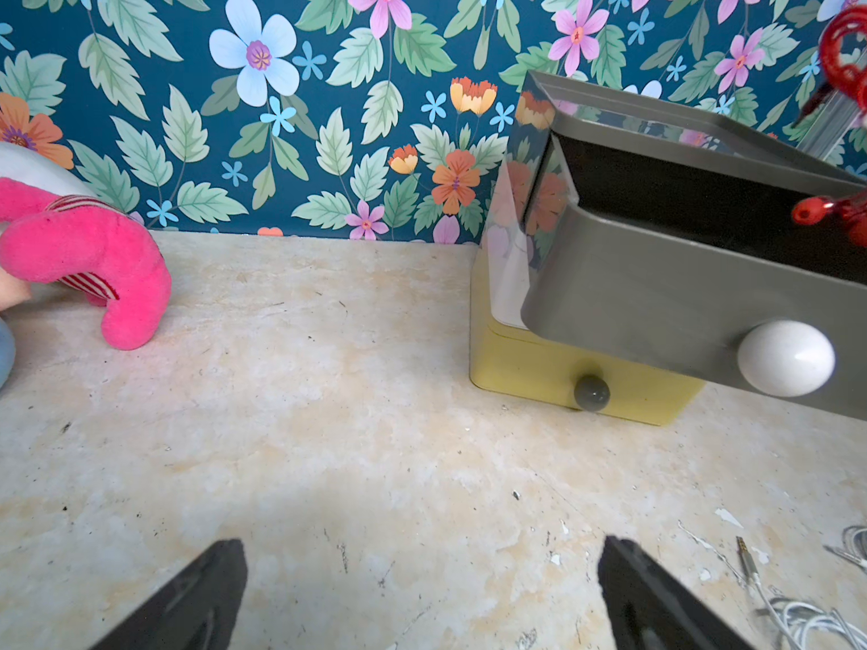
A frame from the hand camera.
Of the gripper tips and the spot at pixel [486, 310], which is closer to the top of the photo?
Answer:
the spot at pixel [486, 310]
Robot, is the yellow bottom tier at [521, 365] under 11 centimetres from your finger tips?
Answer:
no
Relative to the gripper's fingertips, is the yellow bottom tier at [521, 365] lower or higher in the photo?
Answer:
higher
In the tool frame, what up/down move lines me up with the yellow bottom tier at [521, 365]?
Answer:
7.8 centimetres down
